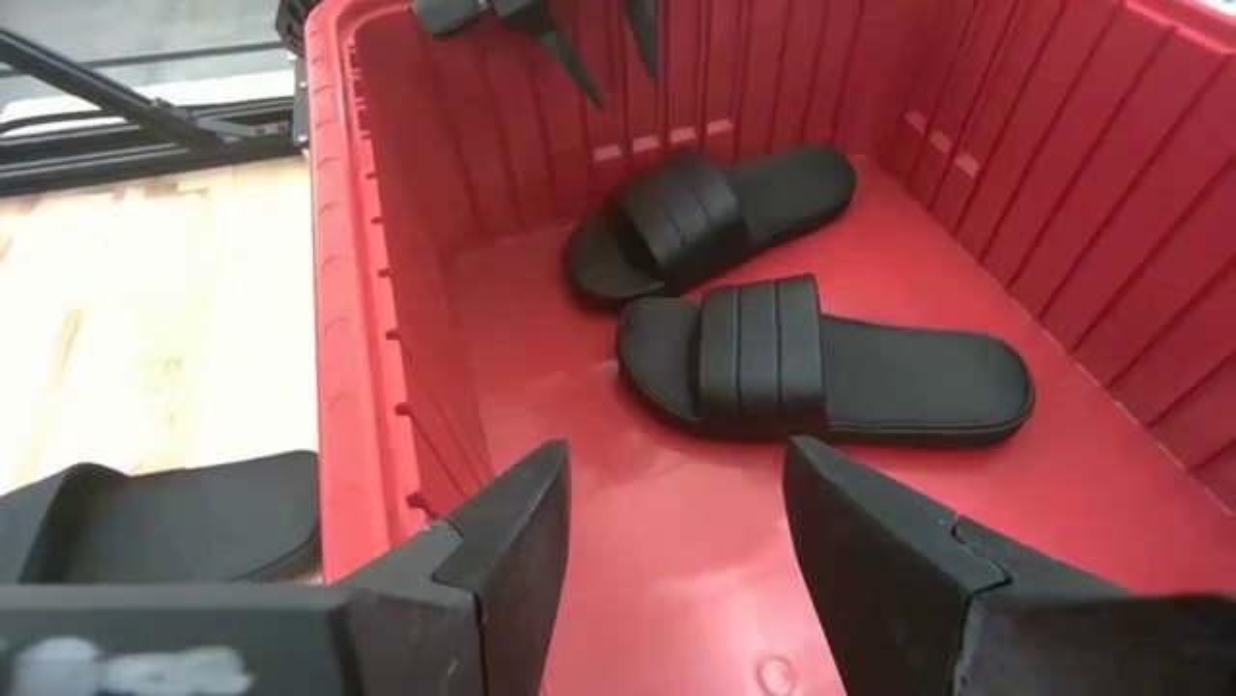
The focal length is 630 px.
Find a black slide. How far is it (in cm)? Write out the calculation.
Position in the image: (754, 368)
Edge pixels: (618, 352), (1025, 366)
Apparent span = √((1025 - 618)² + (366 - 352)²) = 407 px
Physical span ≈ 25.4 cm
Depth = focal length × physical span / apparent span = 630 × 25.4 / 407 = 39.3 cm
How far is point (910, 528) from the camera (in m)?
0.071
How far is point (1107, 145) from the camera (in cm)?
35.3
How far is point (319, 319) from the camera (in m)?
0.208
